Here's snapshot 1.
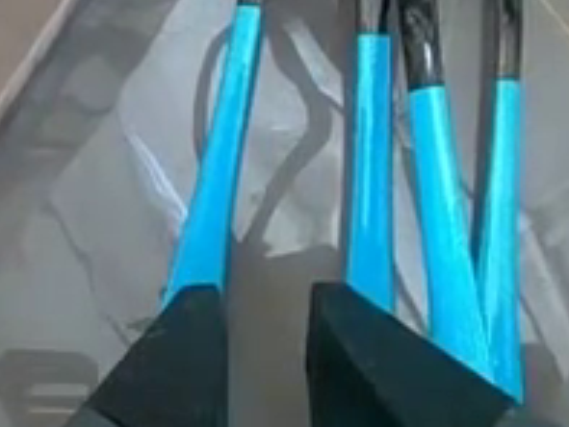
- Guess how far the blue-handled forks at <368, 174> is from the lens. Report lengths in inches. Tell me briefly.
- Approximately 6 in.
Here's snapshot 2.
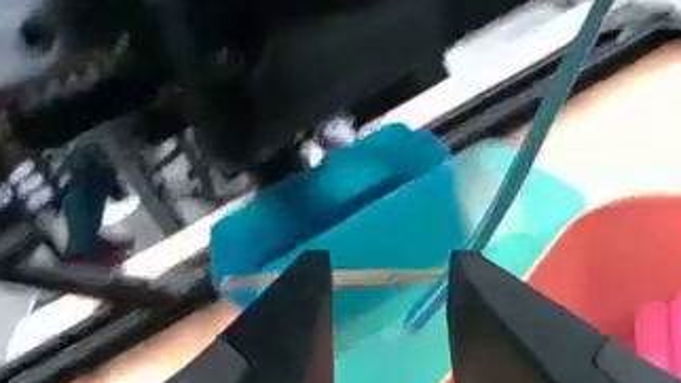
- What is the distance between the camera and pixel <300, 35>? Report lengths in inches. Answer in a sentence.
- That's 4 in.
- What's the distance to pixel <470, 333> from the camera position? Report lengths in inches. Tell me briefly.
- Roughly 4 in from the viewpoint.
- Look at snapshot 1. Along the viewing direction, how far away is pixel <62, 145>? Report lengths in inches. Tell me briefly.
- Close to 6 in.
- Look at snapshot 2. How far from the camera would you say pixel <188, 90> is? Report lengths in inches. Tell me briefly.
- Approximately 4 in.
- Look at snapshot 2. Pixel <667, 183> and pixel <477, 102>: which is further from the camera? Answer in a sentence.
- Pixel <477, 102> is further away.
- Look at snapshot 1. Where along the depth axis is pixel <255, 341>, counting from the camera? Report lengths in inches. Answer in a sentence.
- I'd estimate 6 in.
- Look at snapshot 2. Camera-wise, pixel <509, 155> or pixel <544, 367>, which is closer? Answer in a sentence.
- That would be pixel <544, 367>.
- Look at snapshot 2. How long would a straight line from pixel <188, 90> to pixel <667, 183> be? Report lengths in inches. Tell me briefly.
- ~16 in
